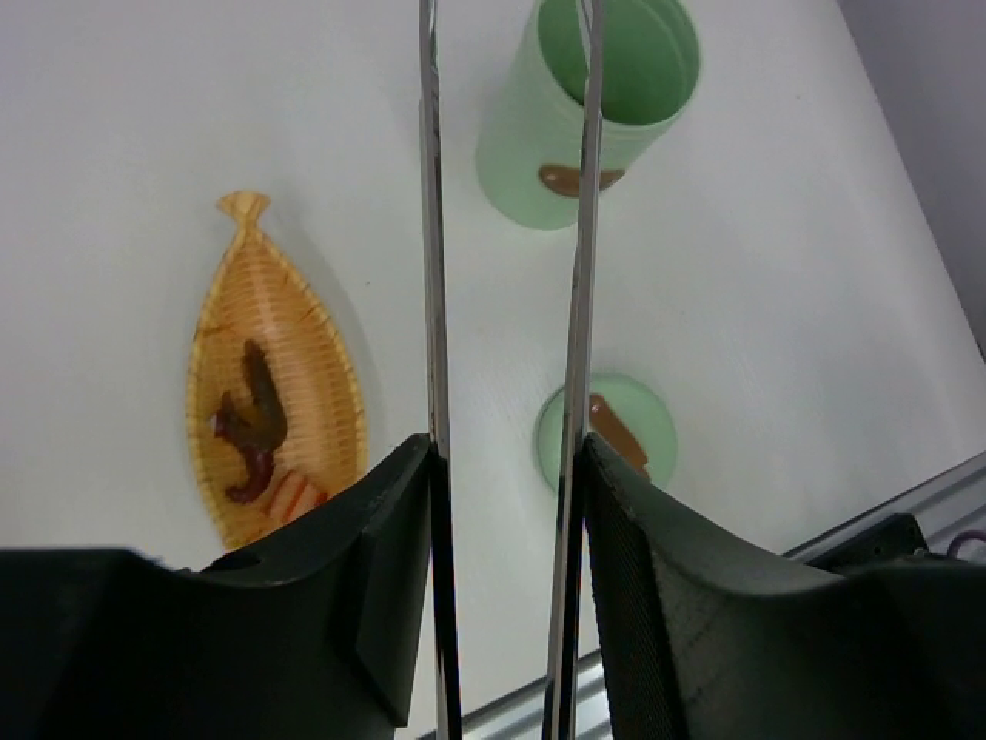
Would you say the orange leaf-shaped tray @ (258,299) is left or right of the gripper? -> The answer is left.
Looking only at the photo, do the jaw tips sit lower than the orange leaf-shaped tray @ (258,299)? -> Yes.
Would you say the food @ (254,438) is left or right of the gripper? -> The answer is left.
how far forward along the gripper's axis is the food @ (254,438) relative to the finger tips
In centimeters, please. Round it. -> About 13 centimetres along the axis.
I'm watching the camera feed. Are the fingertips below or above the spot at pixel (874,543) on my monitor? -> In the 2D image, the fingertips are above the spot at pixel (874,543).
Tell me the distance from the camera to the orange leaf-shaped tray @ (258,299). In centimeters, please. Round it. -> The depth is 40 centimetres.
